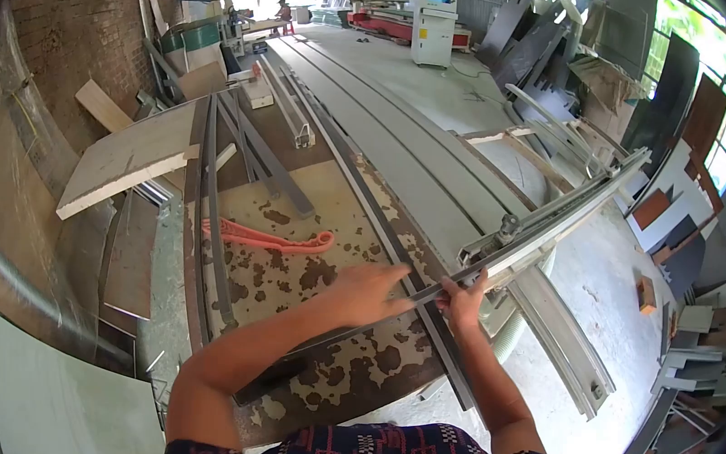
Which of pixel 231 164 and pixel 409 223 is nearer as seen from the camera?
pixel 409 223

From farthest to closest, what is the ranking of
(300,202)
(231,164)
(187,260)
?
(231,164), (300,202), (187,260)

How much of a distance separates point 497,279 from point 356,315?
0.45 metres

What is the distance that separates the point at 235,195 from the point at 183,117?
86.6cm

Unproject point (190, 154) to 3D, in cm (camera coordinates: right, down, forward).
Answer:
(-68.6, -29.0, 93.6)

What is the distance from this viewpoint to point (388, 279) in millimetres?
374

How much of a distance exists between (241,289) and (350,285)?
34.2 cm

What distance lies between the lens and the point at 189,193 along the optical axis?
77.8 centimetres

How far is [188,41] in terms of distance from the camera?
100.66 inches

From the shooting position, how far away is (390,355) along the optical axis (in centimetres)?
50.5

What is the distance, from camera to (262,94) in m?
1.21

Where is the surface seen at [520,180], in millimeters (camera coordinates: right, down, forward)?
(1558, -454, 2419)

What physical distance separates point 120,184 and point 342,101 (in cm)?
109.2

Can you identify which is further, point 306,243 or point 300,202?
point 300,202

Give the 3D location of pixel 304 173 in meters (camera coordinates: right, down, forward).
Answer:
(-0.175, -0.161, 0.824)

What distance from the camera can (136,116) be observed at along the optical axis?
197.1cm

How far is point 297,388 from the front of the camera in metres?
0.45

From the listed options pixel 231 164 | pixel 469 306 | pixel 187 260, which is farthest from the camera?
pixel 231 164

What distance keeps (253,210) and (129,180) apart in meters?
0.73

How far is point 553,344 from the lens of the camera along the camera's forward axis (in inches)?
23.28

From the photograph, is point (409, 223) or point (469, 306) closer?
point (469, 306)

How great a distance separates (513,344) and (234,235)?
1.50 metres

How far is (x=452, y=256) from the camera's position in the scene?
661mm
